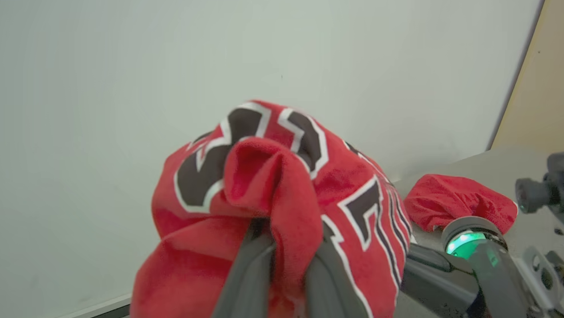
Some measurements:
What is the depth value of the spot at pixel (163, 30)? Answer: Estimated at 53.8cm.
What depth would a depth sensor at the camera report for the spot at pixel (201, 117)? Answer: Around 63.7cm.
Camera distance of the spot at pixel (516, 16)? Answer: Maybe 124.0cm.
What's the as-the-crow-flies distance from the spot at pixel (277, 16) to the spot at pixel (516, 16)? Answer: approx 125.3cm
If you measured from the camera, how much farther would the spot at pixel (545, 76) be than the spot at pixel (277, 16)? Answer: I'd say 62.5cm.
